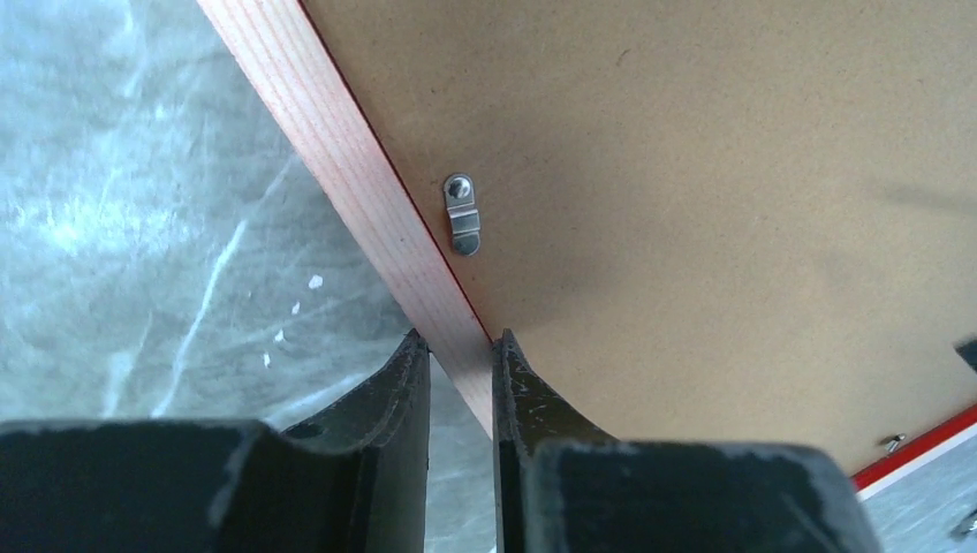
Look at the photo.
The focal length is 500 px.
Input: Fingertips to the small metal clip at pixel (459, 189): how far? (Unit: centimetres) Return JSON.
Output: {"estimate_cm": 4.5}
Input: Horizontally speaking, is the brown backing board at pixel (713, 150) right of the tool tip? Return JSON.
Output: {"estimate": true}
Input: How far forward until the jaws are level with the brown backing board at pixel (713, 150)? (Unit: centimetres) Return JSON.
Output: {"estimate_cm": 4.2}
